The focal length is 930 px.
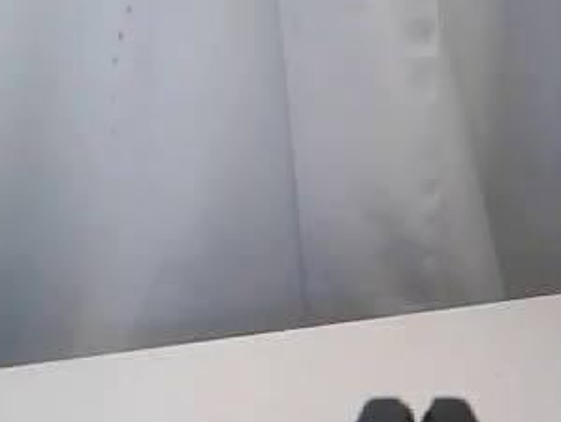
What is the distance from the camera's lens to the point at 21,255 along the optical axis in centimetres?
91.3

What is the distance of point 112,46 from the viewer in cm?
86.4

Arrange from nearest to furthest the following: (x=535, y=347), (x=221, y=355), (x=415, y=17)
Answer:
(x=535, y=347) → (x=221, y=355) → (x=415, y=17)

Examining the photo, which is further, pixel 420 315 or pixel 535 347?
pixel 420 315

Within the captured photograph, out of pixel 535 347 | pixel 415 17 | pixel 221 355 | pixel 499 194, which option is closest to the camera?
pixel 535 347

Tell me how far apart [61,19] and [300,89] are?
216 mm

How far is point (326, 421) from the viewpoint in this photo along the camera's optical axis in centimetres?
58.5

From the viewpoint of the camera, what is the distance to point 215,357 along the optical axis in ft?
2.323

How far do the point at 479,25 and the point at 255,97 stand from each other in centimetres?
22.1

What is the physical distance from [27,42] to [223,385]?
1.270 ft

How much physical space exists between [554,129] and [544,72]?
0.185ft

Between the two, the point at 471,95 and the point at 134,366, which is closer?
the point at 134,366

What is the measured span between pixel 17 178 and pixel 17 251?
7.0cm

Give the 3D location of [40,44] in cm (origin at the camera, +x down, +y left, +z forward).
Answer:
(-14.6, 20.9, 87.1)

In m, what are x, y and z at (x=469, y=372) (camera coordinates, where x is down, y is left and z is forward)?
(0.109, -0.127, 0.611)

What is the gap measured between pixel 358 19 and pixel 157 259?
0.955 feet

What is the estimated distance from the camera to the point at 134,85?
2.846 ft

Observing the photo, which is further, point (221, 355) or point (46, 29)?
point (46, 29)

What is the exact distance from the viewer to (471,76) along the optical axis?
87.4 cm

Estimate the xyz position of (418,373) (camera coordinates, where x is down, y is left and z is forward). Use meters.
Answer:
(0.111, -0.094, 0.622)

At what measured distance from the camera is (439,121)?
33.36 inches

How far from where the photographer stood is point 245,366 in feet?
2.234

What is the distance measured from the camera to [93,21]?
862mm
